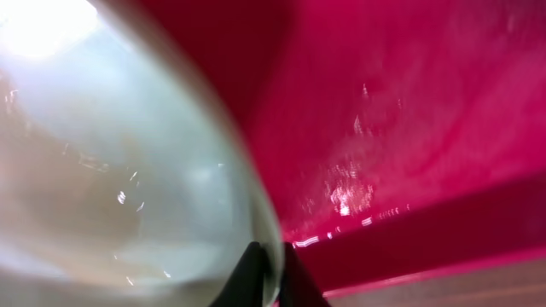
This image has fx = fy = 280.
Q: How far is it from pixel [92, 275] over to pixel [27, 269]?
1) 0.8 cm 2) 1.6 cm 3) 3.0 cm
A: 3)
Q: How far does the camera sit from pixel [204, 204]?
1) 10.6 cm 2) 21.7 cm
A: 1)
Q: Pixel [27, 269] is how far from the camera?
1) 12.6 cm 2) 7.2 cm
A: 1)
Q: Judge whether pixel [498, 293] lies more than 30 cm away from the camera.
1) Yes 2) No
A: 2)
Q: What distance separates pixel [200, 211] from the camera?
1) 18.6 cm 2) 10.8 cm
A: 2)
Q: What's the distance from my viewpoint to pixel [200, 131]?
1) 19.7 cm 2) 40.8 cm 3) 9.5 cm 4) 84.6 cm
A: 3)
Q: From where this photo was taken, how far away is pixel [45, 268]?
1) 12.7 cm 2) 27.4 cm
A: 1)
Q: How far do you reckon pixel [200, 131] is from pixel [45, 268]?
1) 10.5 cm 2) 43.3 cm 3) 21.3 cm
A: 1)
